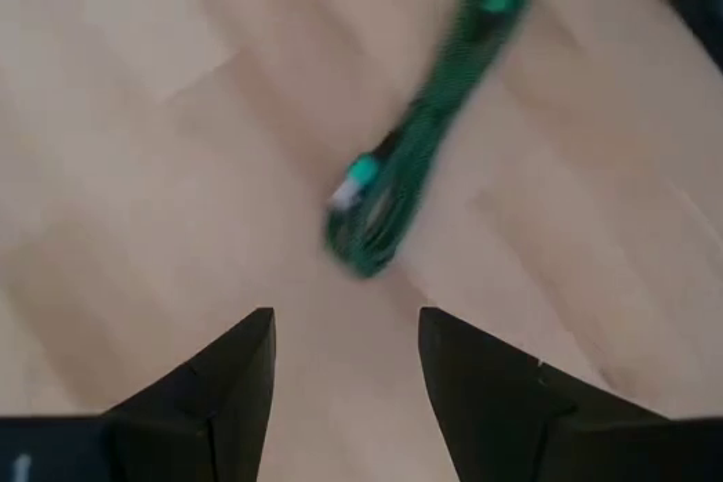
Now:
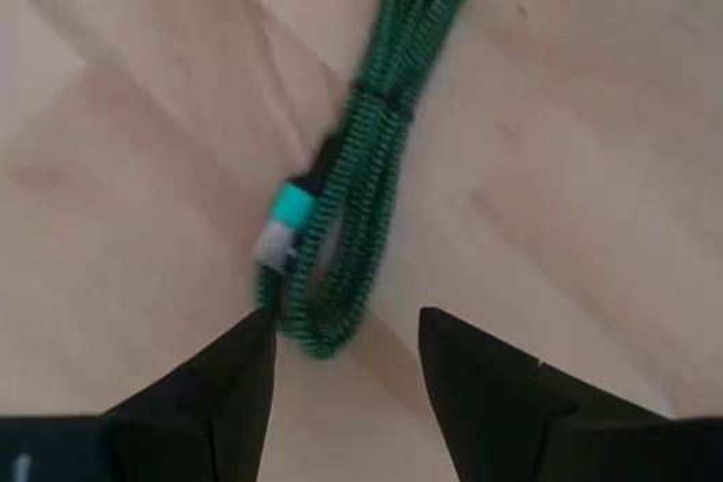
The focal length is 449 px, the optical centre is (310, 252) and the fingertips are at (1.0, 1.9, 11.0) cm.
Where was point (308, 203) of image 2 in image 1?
[375, 168]
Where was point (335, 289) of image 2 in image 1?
[376, 237]
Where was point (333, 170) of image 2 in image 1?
[393, 153]
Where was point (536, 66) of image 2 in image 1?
[538, 115]
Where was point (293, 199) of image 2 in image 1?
[363, 164]
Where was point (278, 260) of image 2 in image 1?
[346, 205]
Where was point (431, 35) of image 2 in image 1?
[472, 81]
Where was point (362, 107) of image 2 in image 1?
[418, 116]
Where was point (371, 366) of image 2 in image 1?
[395, 298]
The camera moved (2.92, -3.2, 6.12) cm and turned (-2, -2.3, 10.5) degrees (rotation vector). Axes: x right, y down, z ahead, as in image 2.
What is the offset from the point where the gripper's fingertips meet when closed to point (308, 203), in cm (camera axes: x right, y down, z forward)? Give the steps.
Match in image 1: (375, 168)
Lens distortion: small
With the camera's turn undone = (375, 168) rotated by (2, 2.3, -10.5) degrees = (376, 139)
Disparity in x = 376 − 308 = 68 px
Pixels from centre = 376 − 310 = 66 px
Depth = (focal length × move right − pixels from centre × move ahead) / disparity = (449 × 2.92 − 66 × 6.12) / 68 = (1311.08 − 403.92) / 68 = 907.16 / 68 = 13.3 cm
Right of the camera = (x − centre x) × depth / focal length = (308 − 310) × 13.3 / 449 = -0.1 cm
Down from the camera = (y − centre y) × depth / focal length = (203 − 252) × 13.3 / 449 = -1.5 cm
From the fingertips = (right, down, depth) − fingertips = (-0.1, -1.5, 13.3) − (1.0, 1.9, 11.0) = (-1.1, -3.4, 2.3) cm
Between the fingers? no
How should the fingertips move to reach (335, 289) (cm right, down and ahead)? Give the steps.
Match in image 1: (376, 237)
Lens distortion: small
With the camera's turn undone = (376, 237) rotated by (2, 2.3, -10.5) degrees = (389, 208)
Disparity in y = 208 − 289 = -81 px
Pixels from centre = 208 − 252 = -44 px
Depth = (focal length × move down − pixels from centre × move ahead) / disparity = (449 × (-3.2) − (-44) × 6.12) / (-81) = (-1436.8 − (-269.28)) / (-81) = -1167.52 / (-81) = 14.4 cm
Right of the camera = (x − centre x) × depth / focal length = (335 − 310) × 14.4 / 449 = 0.8 cm
Down from the camera = (y − centre y) × depth / focal length = (289 − 252) × 14.4 / 449 = 1.2 cm
From the fingertips = (right, down, depth) − fingertips = (0.8, 1.2, 14.4) − (1.0, 1.9, 11.0) = (-0.2, -0.7, 3.4) cm
Between the fingers? no
